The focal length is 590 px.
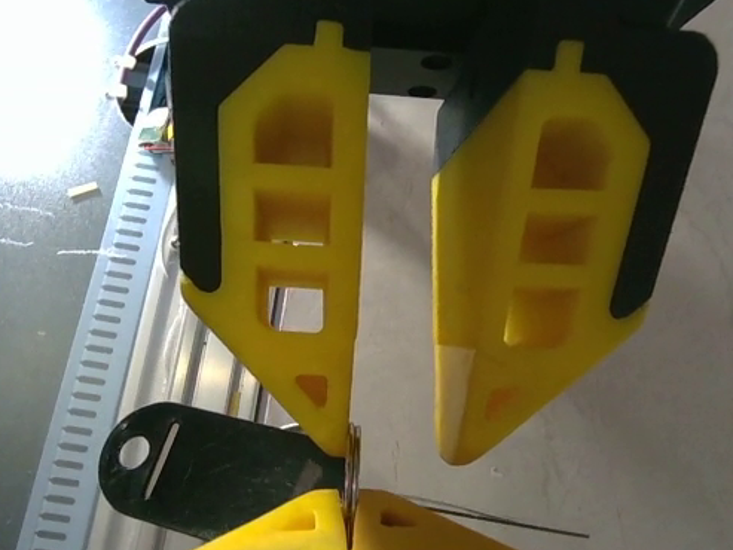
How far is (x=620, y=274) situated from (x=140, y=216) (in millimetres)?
395

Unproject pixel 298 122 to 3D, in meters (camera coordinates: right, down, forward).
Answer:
(-0.010, -0.021, 0.083)

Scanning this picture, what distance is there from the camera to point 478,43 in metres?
0.10

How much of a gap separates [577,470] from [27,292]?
405mm

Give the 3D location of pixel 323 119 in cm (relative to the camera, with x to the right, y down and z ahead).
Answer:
(-0.6, -2.2, 8.3)

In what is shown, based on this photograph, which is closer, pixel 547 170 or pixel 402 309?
pixel 547 170

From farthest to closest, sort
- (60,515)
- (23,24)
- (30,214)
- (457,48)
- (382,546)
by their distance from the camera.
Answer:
1. (23,24)
2. (30,214)
3. (60,515)
4. (457,48)
5. (382,546)

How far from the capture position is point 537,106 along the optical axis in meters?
0.08

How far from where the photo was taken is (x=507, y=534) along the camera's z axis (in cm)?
39.0

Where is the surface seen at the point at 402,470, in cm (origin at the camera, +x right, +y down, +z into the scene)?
(2.4, 13.3, 39.3)

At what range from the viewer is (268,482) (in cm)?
10.4

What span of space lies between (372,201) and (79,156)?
8.77 inches

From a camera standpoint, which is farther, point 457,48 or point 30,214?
point 30,214

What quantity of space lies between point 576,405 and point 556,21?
394mm

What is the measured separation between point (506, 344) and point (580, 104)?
0.117ft

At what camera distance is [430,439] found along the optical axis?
0.40 metres

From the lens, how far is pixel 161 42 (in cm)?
47.3

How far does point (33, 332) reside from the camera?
15.08 inches

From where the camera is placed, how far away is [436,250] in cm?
12.8

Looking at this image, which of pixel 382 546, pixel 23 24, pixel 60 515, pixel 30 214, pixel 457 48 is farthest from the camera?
pixel 23 24

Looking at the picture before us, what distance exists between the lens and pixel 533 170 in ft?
0.28
